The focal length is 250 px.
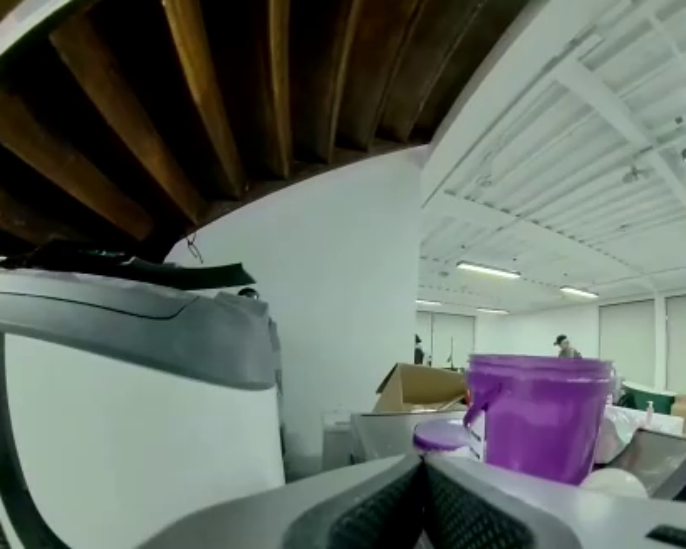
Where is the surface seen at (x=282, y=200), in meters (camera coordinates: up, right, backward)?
(0.440, -0.364, -1.581)

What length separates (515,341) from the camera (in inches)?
172.02

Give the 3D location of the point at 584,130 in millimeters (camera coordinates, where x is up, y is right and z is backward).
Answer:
(1162, 1571, -1221)

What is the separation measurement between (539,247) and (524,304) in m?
2.01

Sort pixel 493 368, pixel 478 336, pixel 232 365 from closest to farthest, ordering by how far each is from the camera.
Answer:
pixel 493 368
pixel 232 365
pixel 478 336

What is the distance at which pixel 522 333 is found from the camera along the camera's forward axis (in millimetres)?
4315

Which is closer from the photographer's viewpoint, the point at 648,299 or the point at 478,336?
the point at 648,299

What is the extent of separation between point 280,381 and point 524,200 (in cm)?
269.8

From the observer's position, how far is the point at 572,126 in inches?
49.07

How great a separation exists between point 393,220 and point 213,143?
3.651 feet

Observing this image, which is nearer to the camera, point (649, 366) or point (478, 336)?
point (649, 366)

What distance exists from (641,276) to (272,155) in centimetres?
539.6

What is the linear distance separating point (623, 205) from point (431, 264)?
2838mm

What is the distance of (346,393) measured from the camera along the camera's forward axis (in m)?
1.47

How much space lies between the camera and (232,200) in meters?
1.50

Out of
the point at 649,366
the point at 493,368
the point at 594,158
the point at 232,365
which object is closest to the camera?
the point at 493,368

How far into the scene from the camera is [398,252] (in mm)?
1689

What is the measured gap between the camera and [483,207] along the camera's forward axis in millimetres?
2498

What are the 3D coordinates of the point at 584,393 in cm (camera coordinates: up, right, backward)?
(-8.9, 19.0, -12.7)

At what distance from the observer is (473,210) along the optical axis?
8.252 ft

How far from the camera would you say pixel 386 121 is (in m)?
1.56

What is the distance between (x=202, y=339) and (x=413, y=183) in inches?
71.45

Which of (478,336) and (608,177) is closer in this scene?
(608,177)
